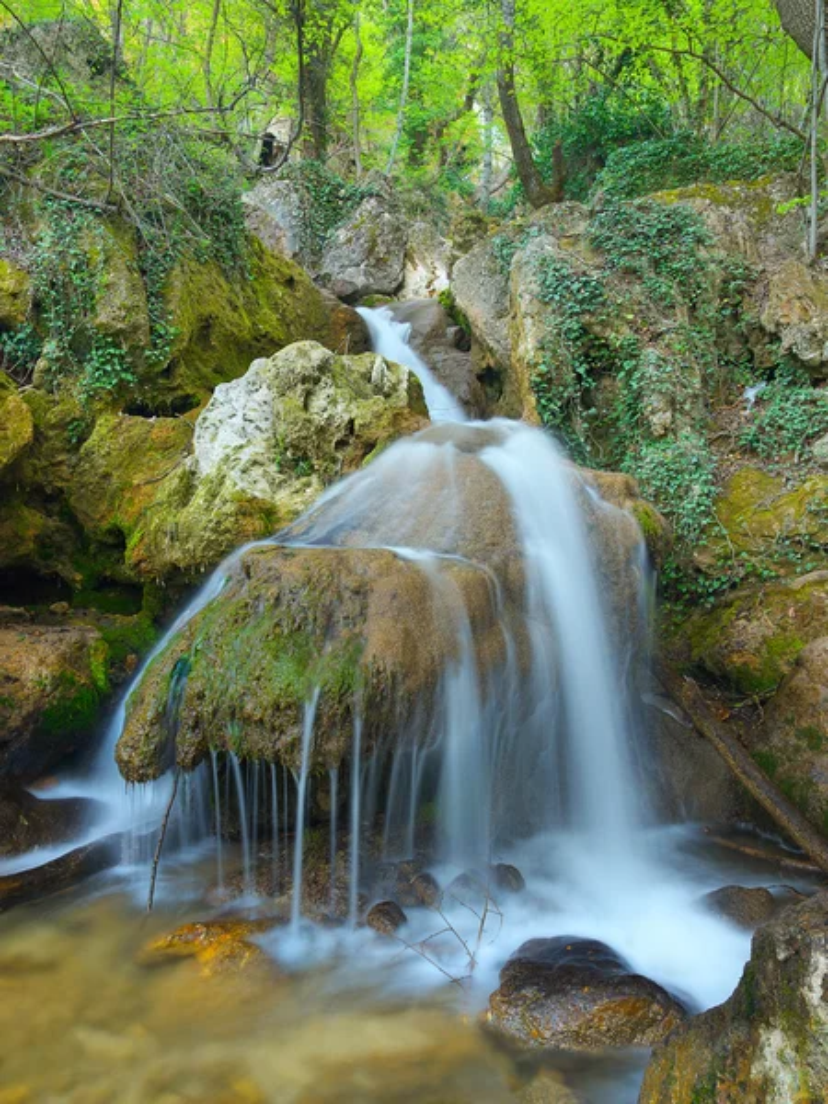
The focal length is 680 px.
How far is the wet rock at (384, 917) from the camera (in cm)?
387.3
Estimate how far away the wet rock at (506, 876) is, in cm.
423.8
